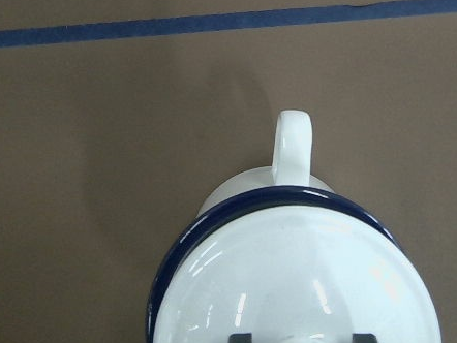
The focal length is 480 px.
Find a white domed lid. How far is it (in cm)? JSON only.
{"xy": [304, 276], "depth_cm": 15.2}
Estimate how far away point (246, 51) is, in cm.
28.4
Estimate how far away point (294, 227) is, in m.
0.157
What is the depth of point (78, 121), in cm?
28.1
